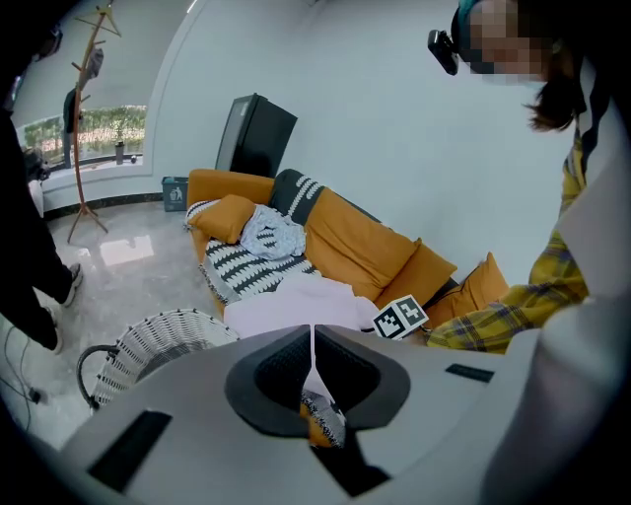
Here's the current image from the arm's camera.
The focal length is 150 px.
distance camera the spot at pixel <245, 131>
A rough figure will do.
approximately 76 cm

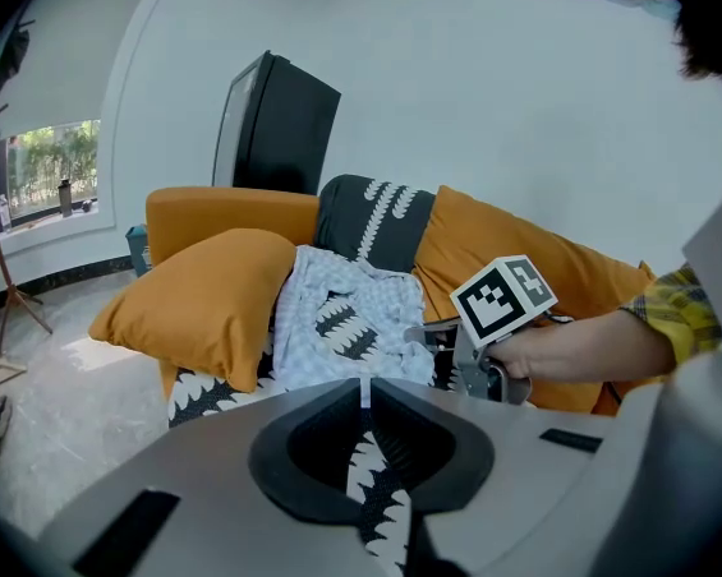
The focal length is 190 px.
distance camera the spot at pixel <214, 284>
A rough figure will do.
approximately 17 cm

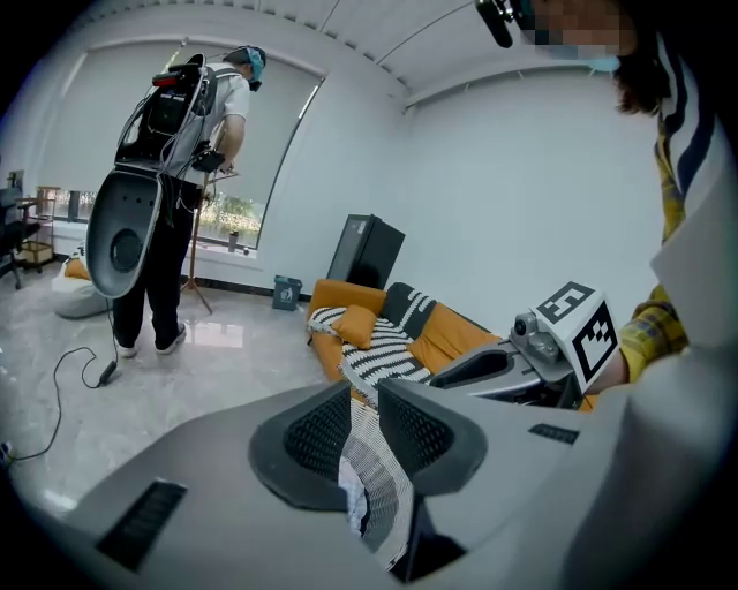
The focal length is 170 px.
distance camera the spot at pixel <414, 324>
A rough figure will do.
approximately 111 cm

